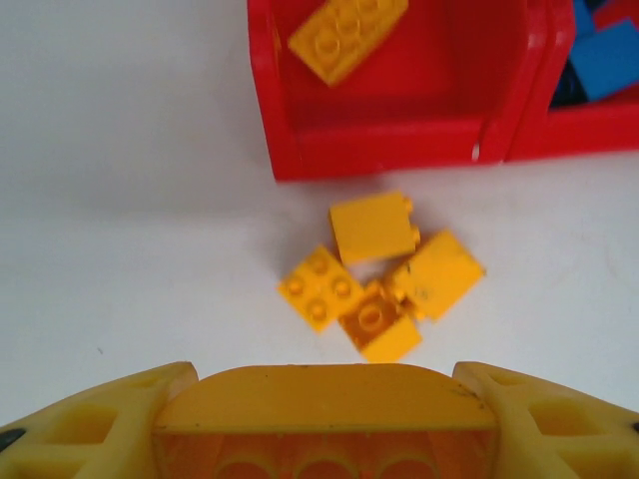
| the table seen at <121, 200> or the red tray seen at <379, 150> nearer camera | red tray |
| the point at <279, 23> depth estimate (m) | 0.235 |
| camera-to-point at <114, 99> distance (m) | 0.236 |
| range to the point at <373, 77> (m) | 0.238 |
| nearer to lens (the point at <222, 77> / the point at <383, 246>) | point at <383, 246> |
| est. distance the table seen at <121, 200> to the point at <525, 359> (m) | 0.257 |
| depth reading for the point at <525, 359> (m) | 0.229 |
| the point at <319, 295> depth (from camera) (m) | 0.192 |
